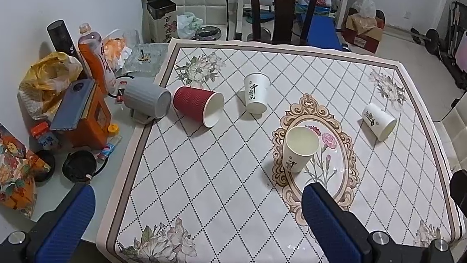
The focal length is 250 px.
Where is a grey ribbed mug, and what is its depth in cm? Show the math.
Position in the image: (148, 101)
Edge pixels: (123, 91), (166, 112)
Size in the image = √((166 - 123)² + (112 - 91)²) = 48 px
Physical size ≈ 12.0 cm
Distance from the camera = focal length × physical size / size in the image = 250 × 12.0 / 48 = 62.5 cm
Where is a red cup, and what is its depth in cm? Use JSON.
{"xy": [200, 104], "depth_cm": 56.2}
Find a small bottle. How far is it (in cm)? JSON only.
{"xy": [90, 43], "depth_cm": 59.3}
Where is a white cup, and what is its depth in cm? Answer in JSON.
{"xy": [300, 142], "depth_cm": 46.4}
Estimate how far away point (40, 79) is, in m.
0.518
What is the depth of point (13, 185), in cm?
41.9
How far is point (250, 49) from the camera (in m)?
0.807
